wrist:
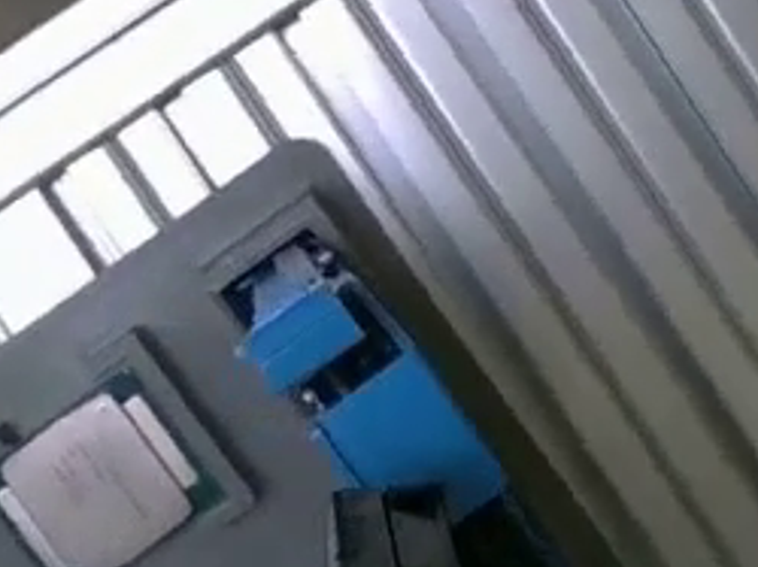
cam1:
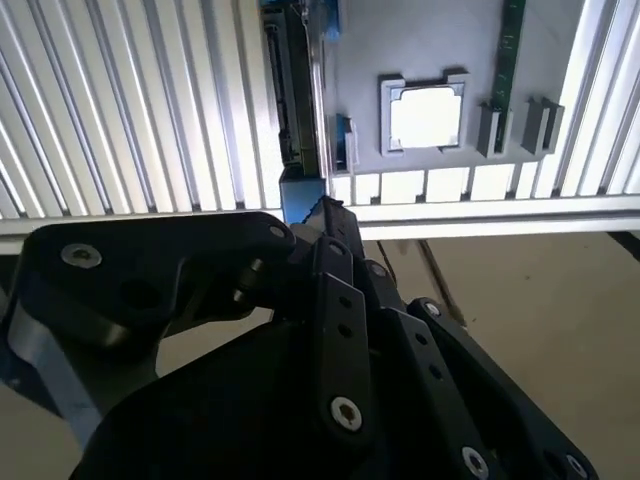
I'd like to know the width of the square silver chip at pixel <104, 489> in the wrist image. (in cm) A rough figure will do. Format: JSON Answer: {"estimate_cm": 5}
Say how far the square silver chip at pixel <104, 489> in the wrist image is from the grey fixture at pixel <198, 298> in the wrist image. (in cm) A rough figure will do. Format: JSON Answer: {"estimate_cm": 6}
